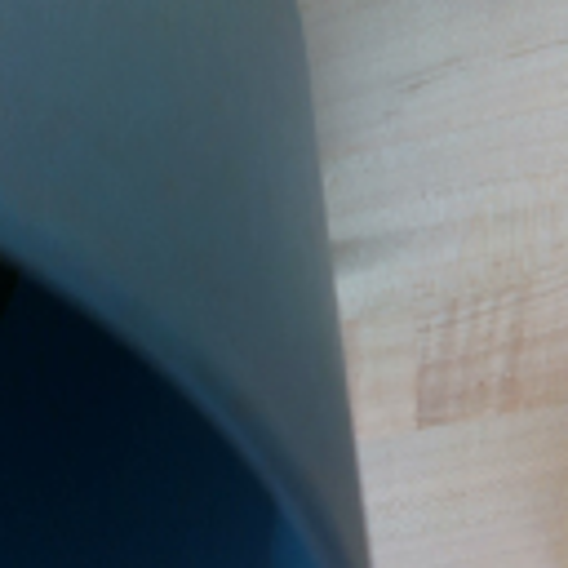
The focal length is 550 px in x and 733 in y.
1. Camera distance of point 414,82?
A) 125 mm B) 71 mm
A
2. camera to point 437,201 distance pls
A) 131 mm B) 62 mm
A
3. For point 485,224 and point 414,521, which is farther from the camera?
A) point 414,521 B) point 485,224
A
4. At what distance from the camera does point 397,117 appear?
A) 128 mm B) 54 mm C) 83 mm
A
